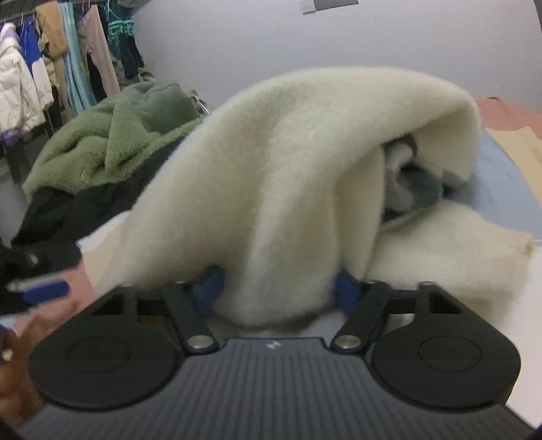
> Identify whichever of the spot at pixel (237, 9) and the spot at pixel (437, 297) lies farther from the camera.
A. the spot at pixel (437, 297)
B. the spot at pixel (237, 9)
B
> Could you estimate how far the grey wall @ (254, 37) is from the camera?
A. 276.4 cm
B. 134.3 cm
B
> How far into the scene is the spot at pixel (338, 261), counting from the camera?
A. 3.4 cm
B. 13.0 cm
C. 6.7 cm
B
